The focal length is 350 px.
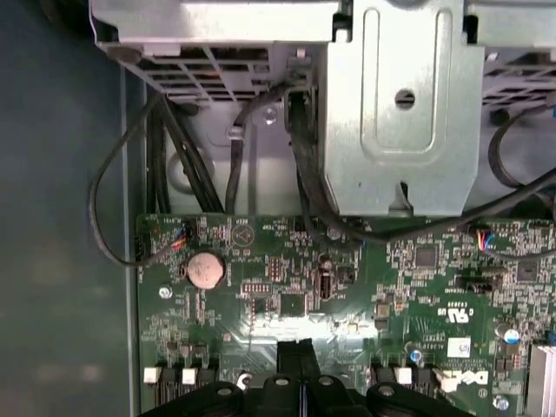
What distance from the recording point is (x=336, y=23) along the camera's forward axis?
10.7 centimetres

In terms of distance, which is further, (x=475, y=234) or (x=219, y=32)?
(x=475, y=234)

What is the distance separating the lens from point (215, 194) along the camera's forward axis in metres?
0.203

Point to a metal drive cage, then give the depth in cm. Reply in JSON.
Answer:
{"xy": [400, 114], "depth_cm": 10.5}

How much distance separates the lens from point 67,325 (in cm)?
13.7

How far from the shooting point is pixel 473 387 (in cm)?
19.9

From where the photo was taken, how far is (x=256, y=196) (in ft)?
0.673

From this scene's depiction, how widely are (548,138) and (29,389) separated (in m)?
0.279

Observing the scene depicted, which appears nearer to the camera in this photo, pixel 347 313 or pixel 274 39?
pixel 274 39

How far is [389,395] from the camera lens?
0.333 feet

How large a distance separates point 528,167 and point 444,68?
139 millimetres

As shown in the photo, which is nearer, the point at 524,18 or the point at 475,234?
the point at 524,18

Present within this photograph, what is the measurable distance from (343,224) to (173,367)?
5.37 inches

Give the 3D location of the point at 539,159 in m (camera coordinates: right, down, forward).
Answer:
(0.156, -0.031, 0.201)

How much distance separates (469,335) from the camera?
7.73 inches

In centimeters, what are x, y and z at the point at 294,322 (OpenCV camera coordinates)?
(1.1, 6.3, 19.7)

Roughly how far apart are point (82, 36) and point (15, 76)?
0.040 m

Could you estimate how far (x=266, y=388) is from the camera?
0.099 meters
